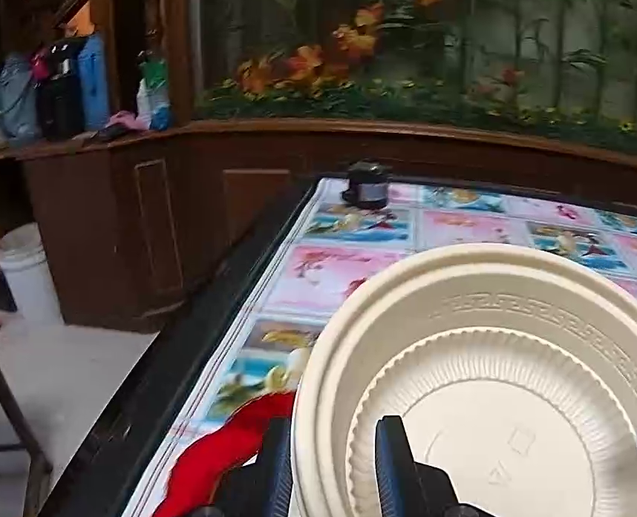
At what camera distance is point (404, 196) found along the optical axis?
0.686 meters

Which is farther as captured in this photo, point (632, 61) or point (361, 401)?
point (632, 61)

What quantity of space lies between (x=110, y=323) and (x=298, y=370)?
5.031 ft

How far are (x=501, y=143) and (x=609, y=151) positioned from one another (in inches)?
15.61

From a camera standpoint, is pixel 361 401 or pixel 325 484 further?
pixel 361 401

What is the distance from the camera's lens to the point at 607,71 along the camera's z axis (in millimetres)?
1208

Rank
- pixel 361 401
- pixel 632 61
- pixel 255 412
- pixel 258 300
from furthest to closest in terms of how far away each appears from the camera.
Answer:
pixel 632 61 > pixel 258 300 > pixel 255 412 > pixel 361 401

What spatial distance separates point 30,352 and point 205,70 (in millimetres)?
1246

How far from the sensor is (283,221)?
1.954 feet

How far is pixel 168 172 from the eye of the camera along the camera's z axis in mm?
1479

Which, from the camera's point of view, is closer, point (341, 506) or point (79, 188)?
point (341, 506)

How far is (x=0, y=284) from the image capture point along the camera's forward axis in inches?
68.87

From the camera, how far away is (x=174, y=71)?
53.54 inches

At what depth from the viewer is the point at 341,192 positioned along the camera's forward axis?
0.650 m

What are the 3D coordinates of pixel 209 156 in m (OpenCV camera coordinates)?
(-0.358, -0.343, 1.463)

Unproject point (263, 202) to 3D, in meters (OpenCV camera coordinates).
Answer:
(-0.181, -0.186, 1.511)

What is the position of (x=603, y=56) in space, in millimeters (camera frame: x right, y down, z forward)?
(917, -700, 1190)

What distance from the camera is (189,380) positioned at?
0.325 metres

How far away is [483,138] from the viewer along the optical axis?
1277 millimetres

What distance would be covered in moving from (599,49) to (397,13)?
0.674 meters

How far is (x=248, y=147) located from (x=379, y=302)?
136.3cm

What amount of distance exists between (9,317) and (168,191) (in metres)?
1.041

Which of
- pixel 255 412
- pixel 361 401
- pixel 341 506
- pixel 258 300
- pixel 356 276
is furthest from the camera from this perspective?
pixel 356 276
